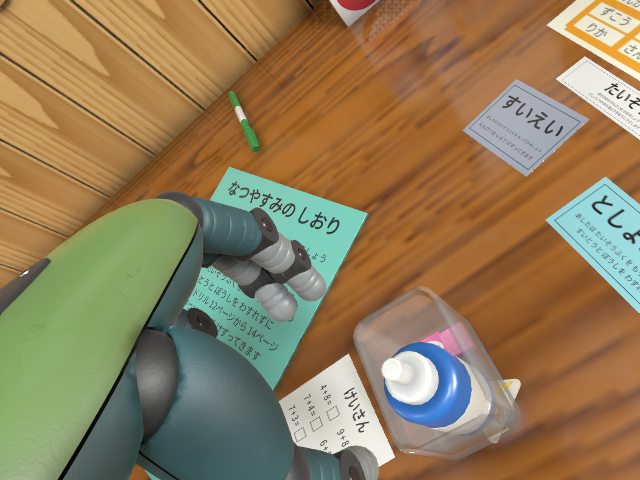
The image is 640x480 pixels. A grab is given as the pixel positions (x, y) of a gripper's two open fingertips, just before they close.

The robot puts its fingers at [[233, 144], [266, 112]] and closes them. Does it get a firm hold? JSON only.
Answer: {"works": true}

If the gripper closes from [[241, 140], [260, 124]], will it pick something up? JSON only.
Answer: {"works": true}

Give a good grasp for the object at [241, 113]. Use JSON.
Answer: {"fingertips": [[236, 128], [253, 112]]}

